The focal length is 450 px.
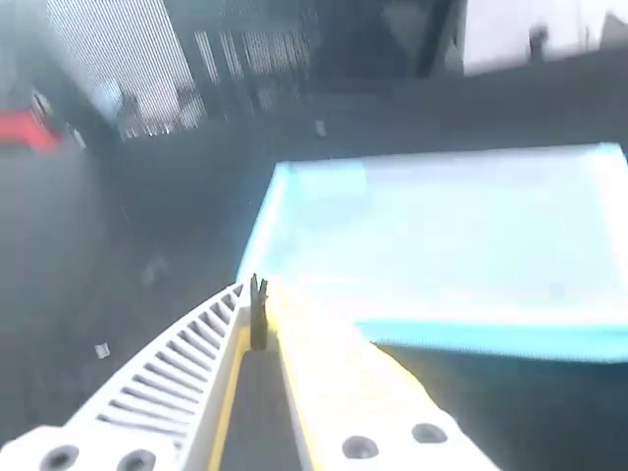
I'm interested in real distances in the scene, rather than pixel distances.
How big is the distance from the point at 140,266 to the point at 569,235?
0.984 feet

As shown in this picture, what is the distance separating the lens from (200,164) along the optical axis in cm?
45.5

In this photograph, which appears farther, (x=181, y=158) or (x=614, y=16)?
(x=614, y=16)

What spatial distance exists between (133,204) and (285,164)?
14.8 centimetres

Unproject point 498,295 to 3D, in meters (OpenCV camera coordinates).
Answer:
(0.110, 0.037, 0.253)

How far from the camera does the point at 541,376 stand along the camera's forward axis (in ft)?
0.703

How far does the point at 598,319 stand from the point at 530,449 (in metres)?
0.077

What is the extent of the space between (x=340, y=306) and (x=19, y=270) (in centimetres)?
28.7

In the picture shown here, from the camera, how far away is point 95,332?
30.3 centimetres

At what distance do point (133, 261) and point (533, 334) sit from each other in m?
0.282

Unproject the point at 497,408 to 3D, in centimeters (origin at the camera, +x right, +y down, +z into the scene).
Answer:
(9.0, 8.3, 20.8)

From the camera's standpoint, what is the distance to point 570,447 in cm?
18.9

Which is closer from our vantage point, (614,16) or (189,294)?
(189,294)

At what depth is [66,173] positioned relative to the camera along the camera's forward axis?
0.511 m

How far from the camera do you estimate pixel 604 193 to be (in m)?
0.295

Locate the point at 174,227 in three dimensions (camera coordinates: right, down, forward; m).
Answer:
(-0.110, -0.002, 0.379)

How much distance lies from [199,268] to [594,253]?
0.256 m

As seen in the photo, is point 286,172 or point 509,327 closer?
point 509,327

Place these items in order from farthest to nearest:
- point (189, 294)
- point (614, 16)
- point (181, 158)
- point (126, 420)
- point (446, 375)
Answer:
point (614, 16)
point (181, 158)
point (189, 294)
point (446, 375)
point (126, 420)

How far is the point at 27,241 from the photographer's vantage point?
41.4 cm

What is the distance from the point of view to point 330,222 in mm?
337

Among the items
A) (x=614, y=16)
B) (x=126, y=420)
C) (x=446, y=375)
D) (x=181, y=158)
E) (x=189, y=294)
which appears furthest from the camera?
(x=614, y=16)

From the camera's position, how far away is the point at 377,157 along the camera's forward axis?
39.1cm
